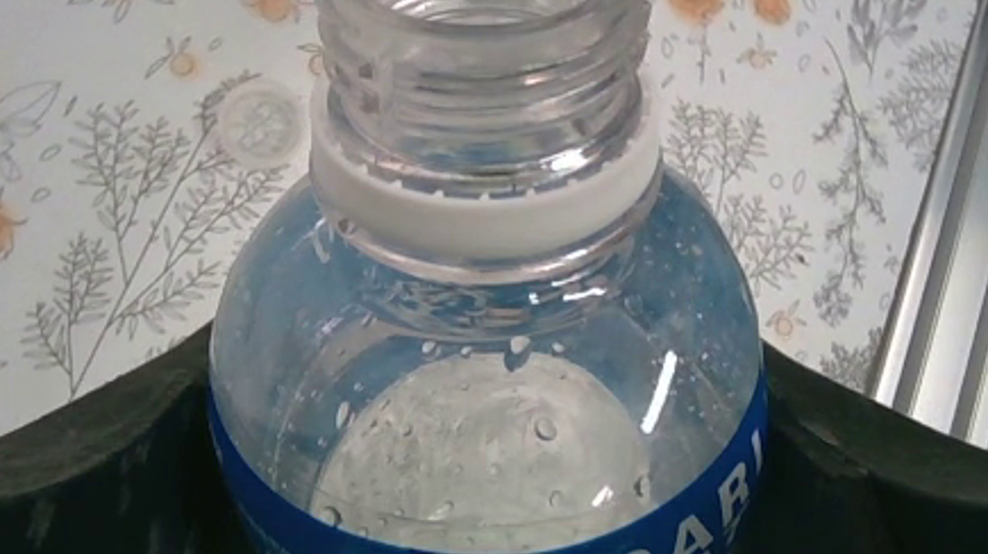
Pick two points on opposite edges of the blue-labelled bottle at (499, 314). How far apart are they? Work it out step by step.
True span: about 6.0 cm
Edge pixels: (219, 314), (752, 314)
Span in the image = 752 - 219 = 533 px
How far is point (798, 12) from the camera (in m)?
0.408
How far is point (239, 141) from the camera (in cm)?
33.6
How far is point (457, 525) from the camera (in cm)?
8.0
